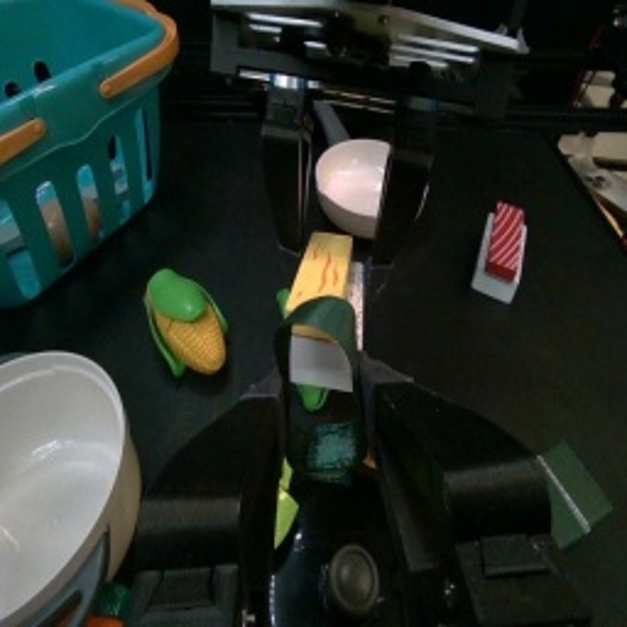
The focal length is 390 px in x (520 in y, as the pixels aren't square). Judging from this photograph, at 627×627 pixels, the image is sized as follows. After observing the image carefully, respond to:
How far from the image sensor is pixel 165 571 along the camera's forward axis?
69mm

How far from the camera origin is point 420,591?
9.9 cm

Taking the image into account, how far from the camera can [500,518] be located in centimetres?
7.1

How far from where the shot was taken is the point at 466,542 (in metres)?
0.071

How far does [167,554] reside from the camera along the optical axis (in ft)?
0.225

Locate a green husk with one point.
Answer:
(180, 295)

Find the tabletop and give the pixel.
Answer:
(527, 368)

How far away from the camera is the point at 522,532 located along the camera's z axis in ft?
0.235

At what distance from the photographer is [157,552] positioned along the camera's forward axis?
0.069m

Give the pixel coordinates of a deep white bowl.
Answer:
[50,491]

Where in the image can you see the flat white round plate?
[361, 177]

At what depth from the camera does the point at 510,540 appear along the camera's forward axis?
7.1cm
